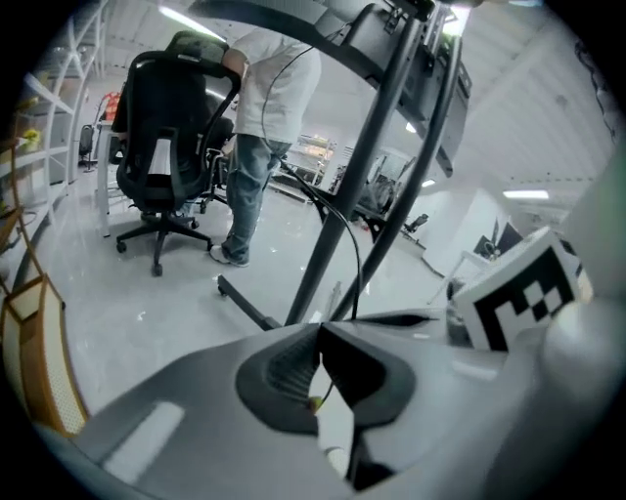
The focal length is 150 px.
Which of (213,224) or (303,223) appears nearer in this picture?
(213,224)

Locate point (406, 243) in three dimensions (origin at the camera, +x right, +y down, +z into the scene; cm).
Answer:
(266.3, -18.4, 393.8)

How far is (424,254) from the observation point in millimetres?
3580

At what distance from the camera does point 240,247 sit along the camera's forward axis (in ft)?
2.637

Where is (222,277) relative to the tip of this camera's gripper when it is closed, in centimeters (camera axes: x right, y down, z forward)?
(-44.5, 7.8, 50.9)

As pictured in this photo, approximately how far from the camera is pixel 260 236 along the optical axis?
4.443ft

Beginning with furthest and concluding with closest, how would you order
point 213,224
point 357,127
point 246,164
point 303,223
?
point 357,127 > point 303,223 > point 213,224 > point 246,164

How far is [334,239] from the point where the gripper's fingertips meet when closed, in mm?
230

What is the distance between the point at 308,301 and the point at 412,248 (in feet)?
14.717

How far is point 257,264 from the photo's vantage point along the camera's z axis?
996 millimetres

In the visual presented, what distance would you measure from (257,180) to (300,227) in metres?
1.395

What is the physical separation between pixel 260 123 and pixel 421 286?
2.430 m

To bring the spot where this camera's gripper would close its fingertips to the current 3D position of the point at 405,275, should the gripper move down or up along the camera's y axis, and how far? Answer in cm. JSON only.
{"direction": "down", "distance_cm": 32.4}

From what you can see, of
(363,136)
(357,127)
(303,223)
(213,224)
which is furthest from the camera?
(357,127)

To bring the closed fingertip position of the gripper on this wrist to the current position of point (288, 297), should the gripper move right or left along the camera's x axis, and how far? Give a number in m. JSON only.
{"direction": "left", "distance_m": 0.172}

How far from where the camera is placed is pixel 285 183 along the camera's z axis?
4430mm

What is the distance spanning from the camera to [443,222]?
3.260 meters

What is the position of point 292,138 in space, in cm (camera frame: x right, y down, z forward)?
(-12.1, -59.4, 66.7)

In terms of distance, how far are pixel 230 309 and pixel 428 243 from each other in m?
4.704

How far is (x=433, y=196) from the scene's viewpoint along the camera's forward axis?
3.935 metres

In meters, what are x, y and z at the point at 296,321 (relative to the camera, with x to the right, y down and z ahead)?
(-0.059, 0.225, 0.431)

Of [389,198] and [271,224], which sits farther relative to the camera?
[271,224]

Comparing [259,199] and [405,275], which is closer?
[259,199]

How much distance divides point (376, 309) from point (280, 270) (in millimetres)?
784

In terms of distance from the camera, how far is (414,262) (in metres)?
2.897

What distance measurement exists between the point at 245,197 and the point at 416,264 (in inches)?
133.16

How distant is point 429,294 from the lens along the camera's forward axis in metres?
1.701
